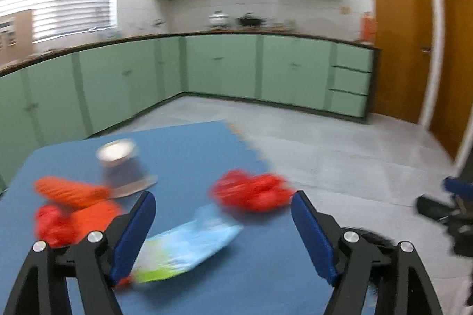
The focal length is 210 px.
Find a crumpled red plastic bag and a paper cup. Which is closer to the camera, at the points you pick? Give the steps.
Crumpled red plastic bag: at (250, 192), depth ≈ 23.5 cm
Paper cup: at (123, 168), depth ≈ 26.6 cm
Depths: 23.5 < 26.6
Answer: crumpled red plastic bag
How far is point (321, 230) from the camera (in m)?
0.07
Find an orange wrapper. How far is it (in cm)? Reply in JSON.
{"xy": [73, 191], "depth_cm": 22.3}
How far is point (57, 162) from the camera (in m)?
0.35
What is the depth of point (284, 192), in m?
0.25
